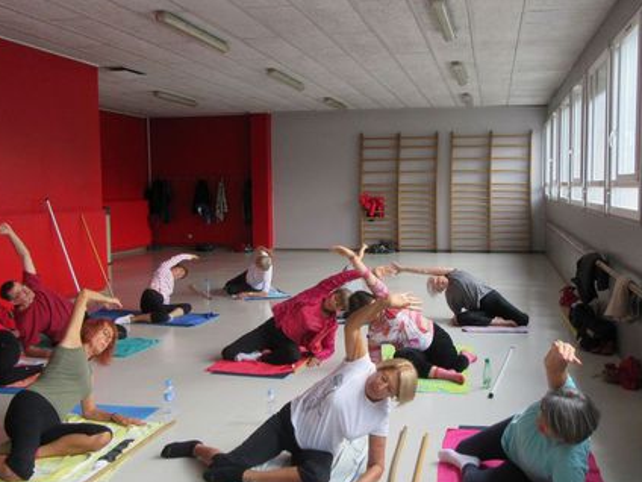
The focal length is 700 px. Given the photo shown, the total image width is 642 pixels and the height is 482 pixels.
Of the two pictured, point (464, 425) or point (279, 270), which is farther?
point (279, 270)

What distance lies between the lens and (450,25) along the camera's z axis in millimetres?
6415

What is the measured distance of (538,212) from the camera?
13.1m

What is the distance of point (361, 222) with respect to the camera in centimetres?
1405

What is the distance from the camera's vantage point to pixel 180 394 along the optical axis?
4548mm

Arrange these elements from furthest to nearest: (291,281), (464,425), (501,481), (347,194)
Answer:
1. (347,194)
2. (291,281)
3. (464,425)
4. (501,481)

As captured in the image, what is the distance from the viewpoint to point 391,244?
13649mm

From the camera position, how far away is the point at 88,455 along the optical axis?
3478mm

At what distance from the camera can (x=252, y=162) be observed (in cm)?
1429

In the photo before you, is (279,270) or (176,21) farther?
(279,270)

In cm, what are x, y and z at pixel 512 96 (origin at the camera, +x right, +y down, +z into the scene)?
(327, -246, 1172)

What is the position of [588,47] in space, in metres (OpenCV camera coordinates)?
(2.93, -2.12, 7.49)

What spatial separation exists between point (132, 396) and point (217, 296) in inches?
156

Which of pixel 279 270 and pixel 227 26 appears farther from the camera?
pixel 279 270

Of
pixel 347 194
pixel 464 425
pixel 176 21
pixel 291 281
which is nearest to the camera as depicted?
pixel 464 425

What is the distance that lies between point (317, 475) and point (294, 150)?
37.8 ft

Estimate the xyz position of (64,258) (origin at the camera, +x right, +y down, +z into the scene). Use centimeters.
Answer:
(-284, 19, 789)

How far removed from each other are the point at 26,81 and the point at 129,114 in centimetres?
682

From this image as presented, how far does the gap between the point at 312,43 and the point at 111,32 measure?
2032 millimetres

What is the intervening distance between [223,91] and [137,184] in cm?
439

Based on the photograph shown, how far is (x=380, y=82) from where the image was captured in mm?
10168

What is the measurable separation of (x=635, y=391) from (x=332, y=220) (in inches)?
398

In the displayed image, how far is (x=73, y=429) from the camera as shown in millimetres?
3483
